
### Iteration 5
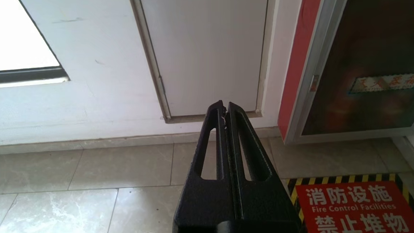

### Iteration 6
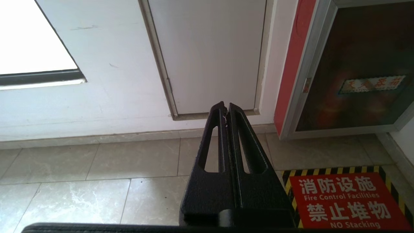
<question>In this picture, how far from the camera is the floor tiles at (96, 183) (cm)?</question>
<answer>The depth is 134.1 centimetres.</answer>
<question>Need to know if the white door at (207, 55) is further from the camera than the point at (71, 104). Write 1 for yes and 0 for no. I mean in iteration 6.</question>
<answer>0</answer>
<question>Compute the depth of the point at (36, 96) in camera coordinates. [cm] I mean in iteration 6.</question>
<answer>Maybe 124.9 centimetres.</answer>
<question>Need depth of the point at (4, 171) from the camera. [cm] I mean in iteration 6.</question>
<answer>147.3 centimetres, roughly.</answer>
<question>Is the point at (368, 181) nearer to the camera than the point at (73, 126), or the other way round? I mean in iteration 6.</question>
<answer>The point at (368, 181) is in front.</answer>
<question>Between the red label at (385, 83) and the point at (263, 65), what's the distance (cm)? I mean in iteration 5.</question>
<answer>Around 52.1 centimetres, point to point.</answer>
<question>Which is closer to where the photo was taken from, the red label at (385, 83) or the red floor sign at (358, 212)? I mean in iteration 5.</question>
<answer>The red label, by the look of it.</answer>
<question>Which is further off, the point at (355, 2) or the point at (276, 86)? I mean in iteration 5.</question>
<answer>My answer is the point at (276, 86).</answer>
